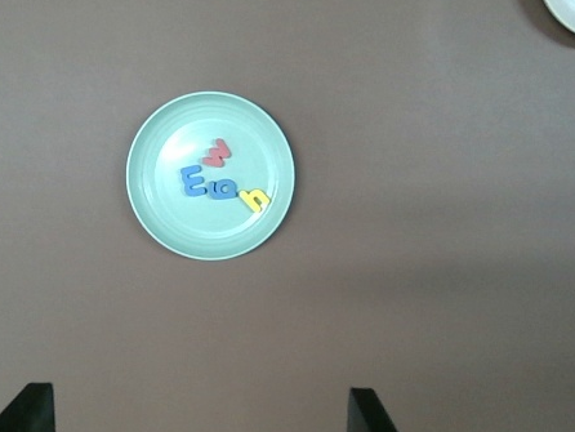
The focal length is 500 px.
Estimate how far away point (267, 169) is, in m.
0.609
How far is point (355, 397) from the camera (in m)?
0.142
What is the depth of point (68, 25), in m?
0.597
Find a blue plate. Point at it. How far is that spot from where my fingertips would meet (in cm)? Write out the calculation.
Where the fingertips would meet: pixel (202, 412), depth ≈ 16.4 cm
Blue plate: pixel (210, 169), depth ≈ 61.1 cm
Ahead = object depth − fingertip depth = 61.1 − 16.4 = 44.7 cm
Right of the fingertips ≈ -1.7 cm
Down from the fingertips ≈ -12.8 cm
Distance = √(ahead² + right² + down²) = √(44.7² + (-1.7)² + (-12.8)²) = 46.5 cm
